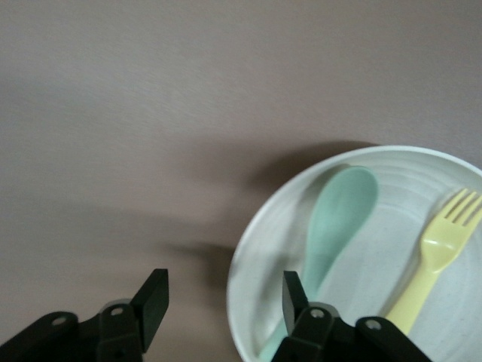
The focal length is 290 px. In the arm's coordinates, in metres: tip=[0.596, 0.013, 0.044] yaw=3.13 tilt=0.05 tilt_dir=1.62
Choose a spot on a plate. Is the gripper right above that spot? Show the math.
Plate: pixel (419, 177)
Where the gripper would land: (227, 270)
Gap right in the image ≈ 0.130 m
Gap up in the image ≈ 0.060 m
Image right, in the arm's axes = (cos(yaw), sin(yaw)) = (cos(3.13), sin(3.13)) = (-1.000, 0.012)
Image up, in the arm's axes = (-sin(yaw), cos(yaw)) = (-0.012, -1.000)
Move = gap right × image right + gap up × image up = 0.130 × (-1.000, 0.012) + 0.060 × (-0.012, -1.000) = (-0.131, -0.058) m
Goal = tip + move = (0.596, 0.013) + (-0.131, -0.058) = (0.465, -0.045) m
Length of the move = √((-0.131)² + (-0.058)²) = 0.143 m
Lined up (within 0.02 m)? 0.143 ≥ 0.02, so no
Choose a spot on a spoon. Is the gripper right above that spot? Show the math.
Spoon: pixel (345, 203)
Where the gripper would land: (227, 270)
Gap right in the image ≈ 0.077 m
Gap up in the image ≈ 0.045 m
Image right, in the arm's axes = (cos(yaw), sin(yaw)) = (cos(3.13), sin(3.13)) = (-1.000, 0.012)
Image up, in the arm's axes = (-sin(yaw), cos(yaw)) = (-0.012, -1.000)
Move = gap right × image right + gap up × image up = 0.077 × (-1.000, 0.012) + 0.045 × (-0.012, -1.000) = (-0.078, -0.044) m
Goal = tip + move = (0.596, 0.013) + (-0.078, -0.044) = (0.518, -0.031) m
Length of the move = √((-0.078)² + (-0.044)²) = 0.090 m
Lined up (within 0.02 m)? 0.090 ≥ 0.02, so no
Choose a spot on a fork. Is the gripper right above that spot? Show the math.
Fork: pixel (444, 237)
Where the gripper would land: (227, 270)
Gap right in the image ≈ 0.150 m
Gap up in the image ≈ 0.018 m
Image right, in the arm's axes = (cos(yaw), sin(yaw)) = (cos(3.13), sin(3.13)) = (-1.000, 0.012)
Image up, in the arm's axes = (-sin(yaw), cos(yaw)) = (-0.012, -1.000)
Move = gap right × image right + gap up × image up = 0.150 × (-1.000, 0.012) + 0.018 × (-0.012, -1.000) = (-0.150, -0.016) m
Goal = tip + move = (0.596, 0.013) + (-0.150, -0.016) = (0.446, -0.003) m
Length of the move = √((-0.150)² + (-0.016)²) = 0.151 m
Lined up (within 0.02 m)? 0.151 ≥ 0.02, so no
